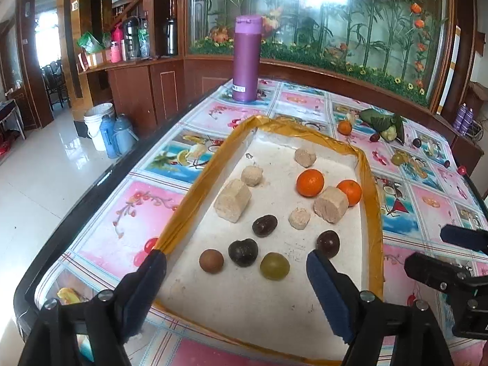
- If a depth image from this camera shows near things brighter, would the purple flask appear darker than the brown fruit at (x=211, y=261)?
= yes
- Which of the green fruit at (x=274, y=266) or the purple flask would a ball rolled straight from the camera at constant speed hit first, if aimed at each in turn?
= the green fruit
